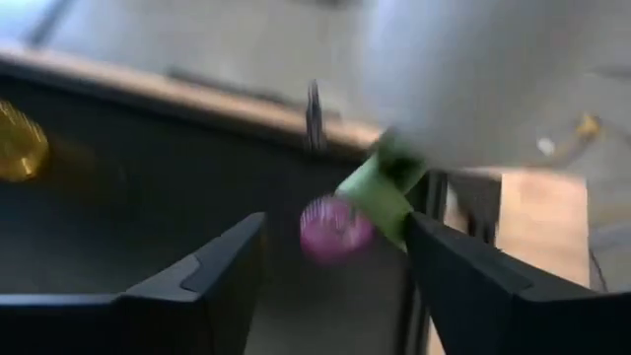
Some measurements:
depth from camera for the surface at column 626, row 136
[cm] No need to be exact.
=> 134 cm
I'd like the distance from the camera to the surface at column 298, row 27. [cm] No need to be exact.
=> 124 cm
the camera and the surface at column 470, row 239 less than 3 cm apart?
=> no
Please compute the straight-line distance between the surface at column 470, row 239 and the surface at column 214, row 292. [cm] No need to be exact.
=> 6 cm
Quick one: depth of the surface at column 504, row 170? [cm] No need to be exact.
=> 38 cm
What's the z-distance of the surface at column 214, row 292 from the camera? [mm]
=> 61 mm
